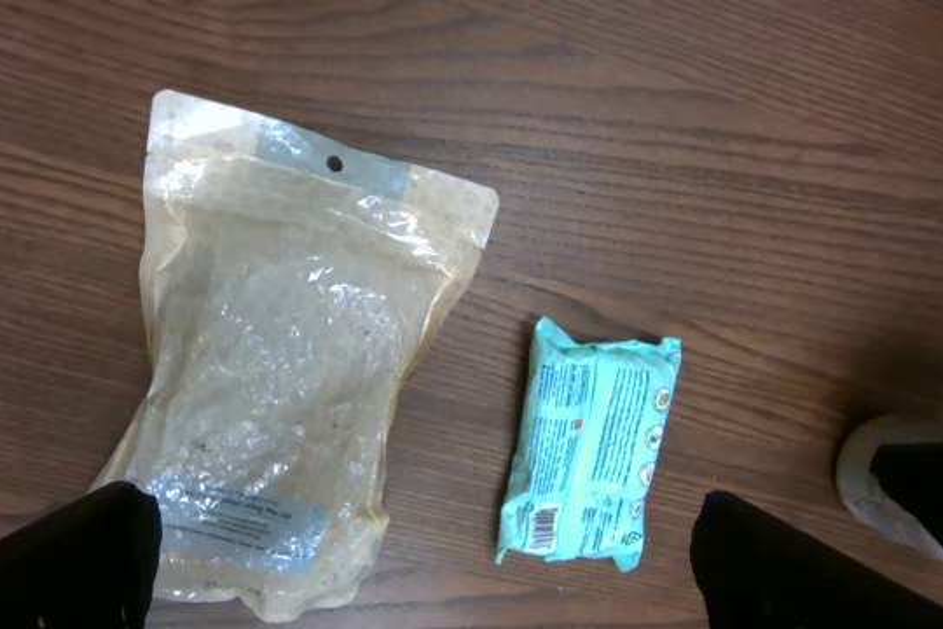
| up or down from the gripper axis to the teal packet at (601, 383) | down |
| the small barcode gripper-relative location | 64 mm right; 151 mm down; 141 mm forward |
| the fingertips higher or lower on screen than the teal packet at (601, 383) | lower |
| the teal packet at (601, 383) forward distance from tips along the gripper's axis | 162 mm |
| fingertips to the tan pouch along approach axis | 169 mm |
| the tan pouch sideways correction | 44 mm left |
